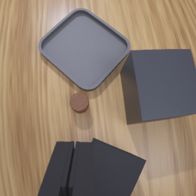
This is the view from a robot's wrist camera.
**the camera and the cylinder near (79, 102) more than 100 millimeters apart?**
Yes

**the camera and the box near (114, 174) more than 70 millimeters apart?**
Yes

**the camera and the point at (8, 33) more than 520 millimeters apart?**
No

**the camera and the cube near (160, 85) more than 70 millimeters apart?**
Yes

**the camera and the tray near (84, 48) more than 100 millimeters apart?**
Yes

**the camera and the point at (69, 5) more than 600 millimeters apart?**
No

